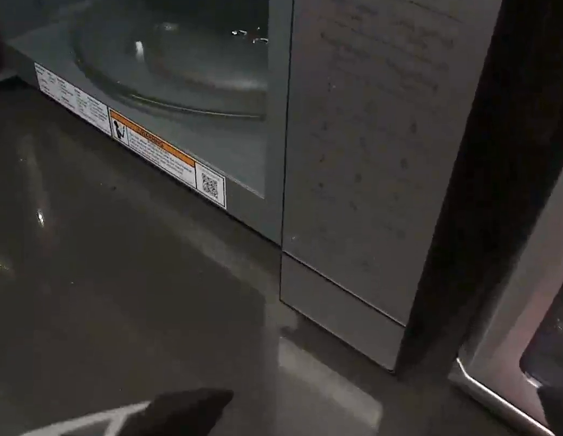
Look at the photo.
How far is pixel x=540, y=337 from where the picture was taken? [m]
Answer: Maybe 0.21 metres.
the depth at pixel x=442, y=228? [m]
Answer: Maybe 0.22 metres.
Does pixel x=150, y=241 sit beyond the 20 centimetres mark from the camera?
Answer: Yes.
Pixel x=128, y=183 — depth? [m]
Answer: Looks like 0.44 metres.
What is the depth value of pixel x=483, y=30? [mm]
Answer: Close to 164 millimetres.
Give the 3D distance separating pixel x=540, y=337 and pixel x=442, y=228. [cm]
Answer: My estimate is 6 centimetres.
